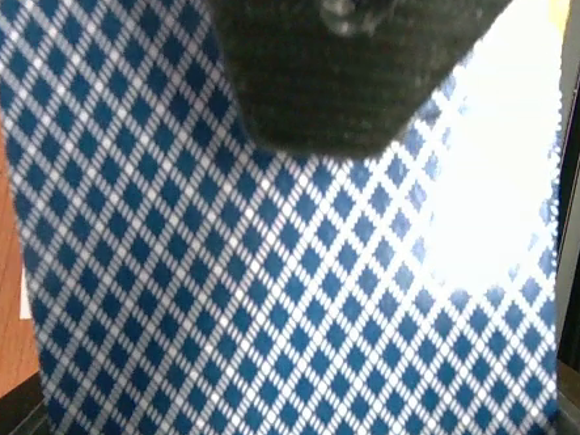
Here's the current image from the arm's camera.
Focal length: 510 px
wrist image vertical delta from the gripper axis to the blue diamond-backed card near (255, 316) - Up 0.028 m
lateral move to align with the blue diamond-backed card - Left 0.007 m
